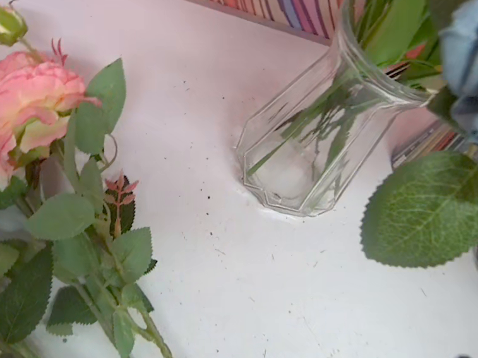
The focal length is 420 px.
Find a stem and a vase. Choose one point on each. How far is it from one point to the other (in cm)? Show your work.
Stem: pixel (160, 341), depth ≈ 30.0 cm
Vase: pixel (311, 136), depth ≈ 33.5 cm
Offset across the image ≈ 17.8 cm
Depth offset = 33.5 - 30.0 = 3.5 cm
Distance = sqrt(offset across the image^2 + depth offset^2) = sqrt(17.8^2 + 3.5^2) = 18.1 cm
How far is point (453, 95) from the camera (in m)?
0.137
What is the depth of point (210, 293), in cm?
34.1
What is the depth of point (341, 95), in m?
0.301
